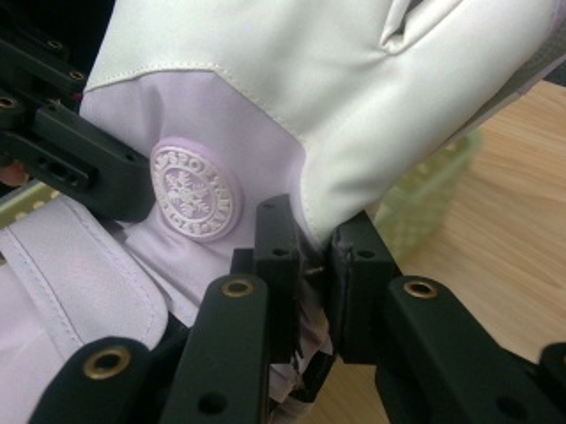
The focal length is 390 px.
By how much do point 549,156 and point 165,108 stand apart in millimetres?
329

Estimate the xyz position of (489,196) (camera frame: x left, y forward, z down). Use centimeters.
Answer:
(-15.9, 30.3, -1.2)

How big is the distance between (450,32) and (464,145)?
17.7 cm

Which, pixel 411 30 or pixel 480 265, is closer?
pixel 411 30

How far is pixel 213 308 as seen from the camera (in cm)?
6.3

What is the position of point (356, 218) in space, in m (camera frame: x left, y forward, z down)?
(-0.018, 0.096, 0.002)

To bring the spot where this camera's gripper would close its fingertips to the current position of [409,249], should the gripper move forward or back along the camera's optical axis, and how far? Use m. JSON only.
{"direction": "forward", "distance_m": 0.169}

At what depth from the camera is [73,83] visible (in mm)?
143

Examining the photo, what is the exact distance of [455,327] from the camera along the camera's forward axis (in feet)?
0.206

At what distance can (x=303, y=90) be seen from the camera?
0.288 feet

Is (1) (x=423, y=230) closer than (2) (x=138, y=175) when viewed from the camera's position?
No

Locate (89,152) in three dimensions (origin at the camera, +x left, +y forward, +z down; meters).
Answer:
(0.052, 0.101, -0.016)

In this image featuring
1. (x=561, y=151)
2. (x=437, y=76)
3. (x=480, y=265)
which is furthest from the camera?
(x=561, y=151)

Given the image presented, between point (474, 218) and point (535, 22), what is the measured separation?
0.247 metres

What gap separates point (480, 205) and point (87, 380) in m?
0.307

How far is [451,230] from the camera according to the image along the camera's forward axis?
0.291 meters

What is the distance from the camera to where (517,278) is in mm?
261

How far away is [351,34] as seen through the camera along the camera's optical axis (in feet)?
0.268

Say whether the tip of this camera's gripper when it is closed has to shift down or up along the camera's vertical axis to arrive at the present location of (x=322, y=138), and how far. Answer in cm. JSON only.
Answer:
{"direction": "up", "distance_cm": 2.4}

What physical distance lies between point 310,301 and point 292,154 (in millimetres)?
36

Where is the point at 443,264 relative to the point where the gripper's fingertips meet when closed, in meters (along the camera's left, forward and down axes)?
(-0.109, 0.163, 0.031)

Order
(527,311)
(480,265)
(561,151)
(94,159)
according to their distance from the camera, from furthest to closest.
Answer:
(561,151), (480,265), (527,311), (94,159)

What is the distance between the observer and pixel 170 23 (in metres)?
0.091

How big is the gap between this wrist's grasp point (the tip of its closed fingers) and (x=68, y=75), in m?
0.108

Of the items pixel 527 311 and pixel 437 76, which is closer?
pixel 437 76

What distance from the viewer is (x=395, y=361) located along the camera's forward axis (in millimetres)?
73
